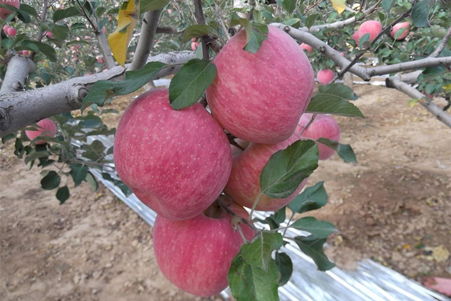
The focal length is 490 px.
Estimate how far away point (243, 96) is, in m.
0.33
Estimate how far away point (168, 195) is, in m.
0.35
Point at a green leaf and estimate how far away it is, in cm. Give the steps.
Location: (121, 85)
Edges: (83, 102), (165, 65)
Apparent size = sqrt((165 - 83)^2 + (102 - 65)^2) = 90 px
Physical size: about 6.0 cm
Distance from the camera = focal length * physical size / apparent size = 490 * 6.0 / 90 = 32.7 cm
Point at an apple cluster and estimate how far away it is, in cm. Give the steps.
Location: (207, 161)
Edges: (159, 265), (278, 29)
Apparent size = sqrt((278 - 159)^2 + (265 - 29)^2) = 264 px
Physical size: about 18.7 cm
Distance from the camera = focal length * physical size / apparent size = 490 * 18.7 / 264 = 34.7 cm
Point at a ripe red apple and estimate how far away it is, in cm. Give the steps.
Location: (171, 156)
Edges: (133, 102), (208, 205)
Apparent size = sqrt((208 - 133)^2 + (205 - 102)^2) = 127 px
Physical size: about 9.0 cm
Distance from the camera = focal length * physical size / apparent size = 490 * 9.0 / 127 = 34.7 cm
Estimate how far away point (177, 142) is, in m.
0.34
